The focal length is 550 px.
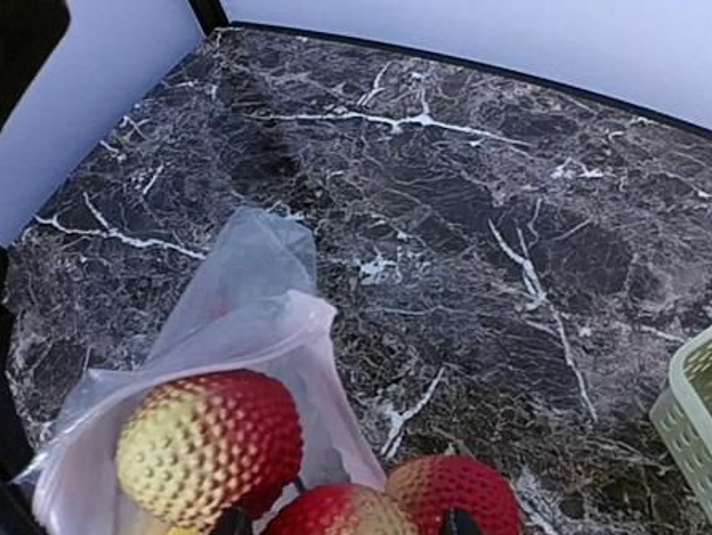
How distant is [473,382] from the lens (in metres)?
0.347

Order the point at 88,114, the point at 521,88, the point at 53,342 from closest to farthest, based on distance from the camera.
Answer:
the point at 53,342 → the point at 521,88 → the point at 88,114

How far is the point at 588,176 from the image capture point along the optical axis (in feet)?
1.357

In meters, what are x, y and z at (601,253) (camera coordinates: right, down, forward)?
(0.180, -0.010, 0.375)

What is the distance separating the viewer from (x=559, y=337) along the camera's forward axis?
34.9 cm

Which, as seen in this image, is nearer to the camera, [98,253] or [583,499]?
[583,499]

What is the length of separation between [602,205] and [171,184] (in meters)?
0.395

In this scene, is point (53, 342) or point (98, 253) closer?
point (53, 342)

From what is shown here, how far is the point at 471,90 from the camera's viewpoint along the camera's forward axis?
49.5 cm

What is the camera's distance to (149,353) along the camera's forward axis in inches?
16.29

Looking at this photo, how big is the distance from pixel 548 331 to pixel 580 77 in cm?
27.7

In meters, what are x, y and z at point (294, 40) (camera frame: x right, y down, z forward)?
(-0.072, -0.267, 0.606)

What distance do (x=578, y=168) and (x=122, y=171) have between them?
453 millimetres

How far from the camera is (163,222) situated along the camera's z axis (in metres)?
0.489

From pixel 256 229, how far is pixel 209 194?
0.078 meters

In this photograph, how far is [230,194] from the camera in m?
0.489

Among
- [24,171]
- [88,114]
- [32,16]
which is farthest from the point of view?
[88,114]

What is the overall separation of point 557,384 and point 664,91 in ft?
0.996

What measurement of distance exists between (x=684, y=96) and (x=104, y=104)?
25.97 inches

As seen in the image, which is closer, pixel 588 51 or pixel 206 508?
pixel 206 508

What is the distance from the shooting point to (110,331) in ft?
1.422

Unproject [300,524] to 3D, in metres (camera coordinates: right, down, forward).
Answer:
(-0.009, 0.042, 0.083)

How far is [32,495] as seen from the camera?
82 millimetres
